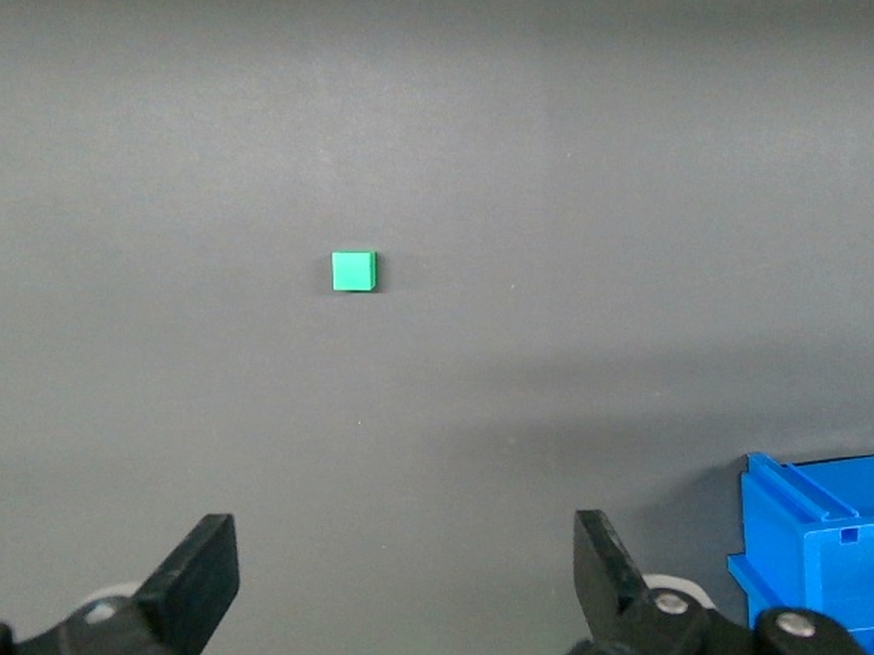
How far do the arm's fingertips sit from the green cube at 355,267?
42.2 cm
